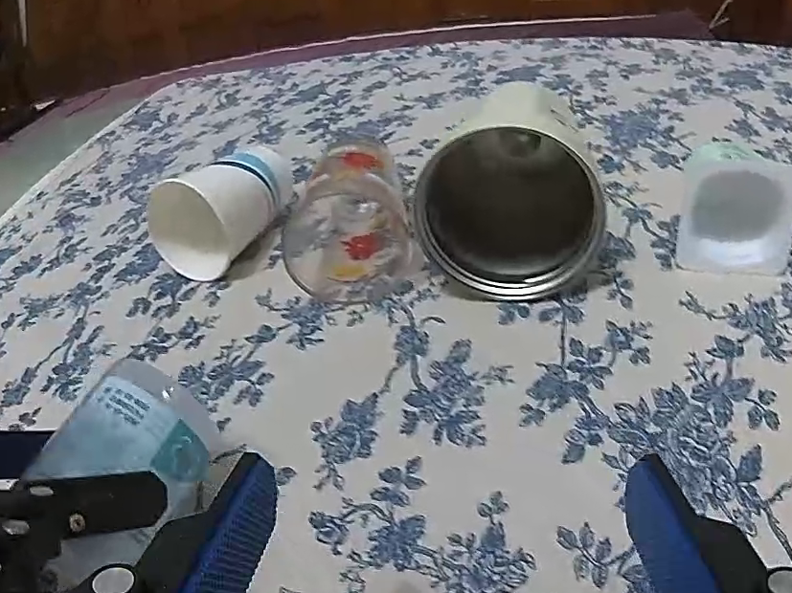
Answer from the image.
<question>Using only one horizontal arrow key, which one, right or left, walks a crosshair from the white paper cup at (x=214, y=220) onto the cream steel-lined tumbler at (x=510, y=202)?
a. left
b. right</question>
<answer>b. right</answer>
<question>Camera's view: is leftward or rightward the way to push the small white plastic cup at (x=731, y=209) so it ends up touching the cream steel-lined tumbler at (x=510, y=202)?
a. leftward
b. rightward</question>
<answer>a. leftward</answer>
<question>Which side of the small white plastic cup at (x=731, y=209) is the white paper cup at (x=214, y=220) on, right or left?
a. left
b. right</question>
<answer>a. left</answer>
